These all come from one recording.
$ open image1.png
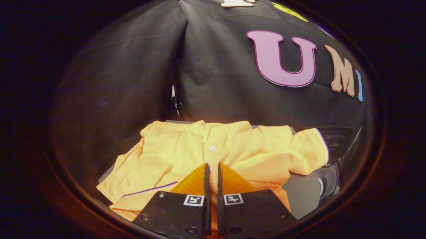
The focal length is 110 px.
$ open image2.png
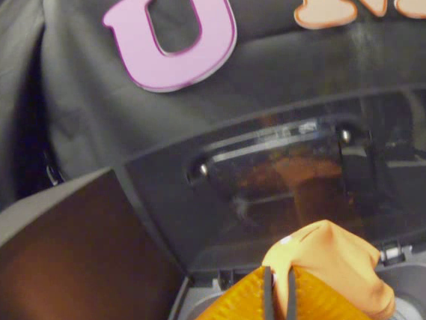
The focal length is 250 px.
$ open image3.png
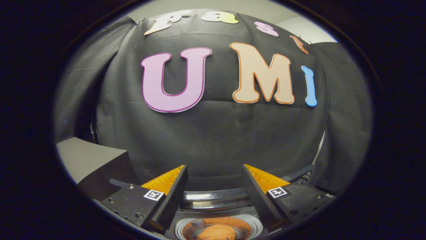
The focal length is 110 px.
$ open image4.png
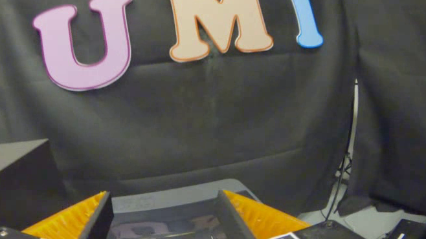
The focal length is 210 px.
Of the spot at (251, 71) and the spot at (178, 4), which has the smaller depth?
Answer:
When the spot at (251, 71) and the spot at (178, 4) are compared by distance to the camera, the closer is the spot at (178, 4).
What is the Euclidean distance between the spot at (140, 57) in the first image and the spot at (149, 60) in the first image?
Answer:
The direct distance between the spot at (140, 57) in the first image and the spot at (149, 60) in the first image works out to 4.3 centimetres.
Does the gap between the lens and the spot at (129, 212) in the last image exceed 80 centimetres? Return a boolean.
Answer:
False
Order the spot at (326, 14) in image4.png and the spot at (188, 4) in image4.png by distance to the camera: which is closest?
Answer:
Of the two, the spot at (326, 14) in image4.png and the spot at (188, 4) in image4.png, the one nearest the camera is the spot at (188, 4) in image4.png.
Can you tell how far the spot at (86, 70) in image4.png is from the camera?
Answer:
The spot at (86, 70) in image4.png appears at a camera distance of 47.6 centimetres.
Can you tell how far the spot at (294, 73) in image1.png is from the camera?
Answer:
The z-distance from the camera to the spot at (294, 73) in image1.png is 30.6 centimetres.
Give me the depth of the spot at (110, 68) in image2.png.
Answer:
Measured from the camera, the spot at (110, 68) in image2.png is 49.4 centimetres away.
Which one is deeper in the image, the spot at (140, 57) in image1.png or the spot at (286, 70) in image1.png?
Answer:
Comparing the spot at (140, 57) in image1.png and the spot at (286, 70) in image1.png, the more distant object is the spot at (286, 70) in image1.png.
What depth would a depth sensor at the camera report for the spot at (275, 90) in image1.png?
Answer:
From where the picture was taken, the spot at (275, 90) in image1.png is about 37.5 centimetres away.
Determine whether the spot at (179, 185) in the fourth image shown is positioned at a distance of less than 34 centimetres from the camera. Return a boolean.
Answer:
False
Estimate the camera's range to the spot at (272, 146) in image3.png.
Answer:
The camera is separated from the spot at (272, 146) in image3.png by 43.2 centimetres.
